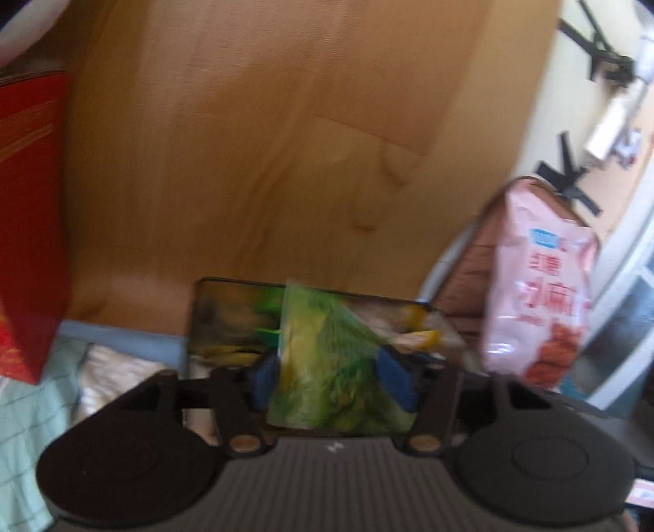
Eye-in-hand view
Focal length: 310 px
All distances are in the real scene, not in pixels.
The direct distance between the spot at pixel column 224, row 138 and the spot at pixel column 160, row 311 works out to 15.5 centimeters.
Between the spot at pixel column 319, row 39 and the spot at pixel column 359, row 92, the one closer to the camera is the spot at pixel column 319, row 39.
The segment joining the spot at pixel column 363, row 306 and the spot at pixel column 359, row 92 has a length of 15.4 centimeters.
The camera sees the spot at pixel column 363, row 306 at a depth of 23.0 centimeters.
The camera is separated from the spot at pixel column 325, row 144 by 19.2 centimeters.
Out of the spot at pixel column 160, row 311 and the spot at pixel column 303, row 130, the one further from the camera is the spot at pixel column 160, row 311.
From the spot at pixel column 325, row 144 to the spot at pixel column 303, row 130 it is 1.8 centimeters.
